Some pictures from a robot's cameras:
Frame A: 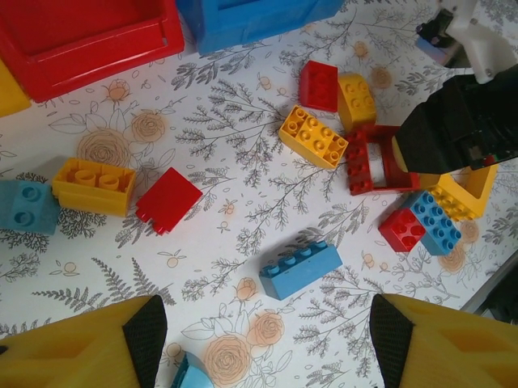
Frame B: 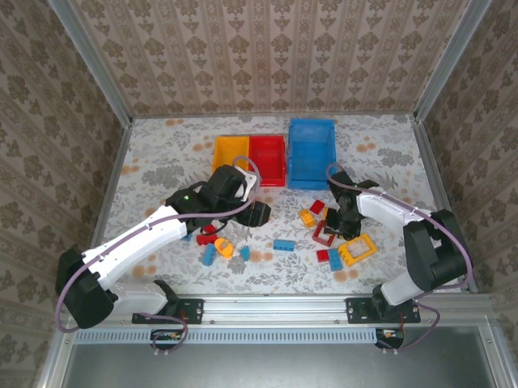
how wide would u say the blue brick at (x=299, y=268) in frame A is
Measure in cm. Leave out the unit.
2.7

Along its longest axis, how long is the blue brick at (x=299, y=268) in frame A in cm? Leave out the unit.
6.9

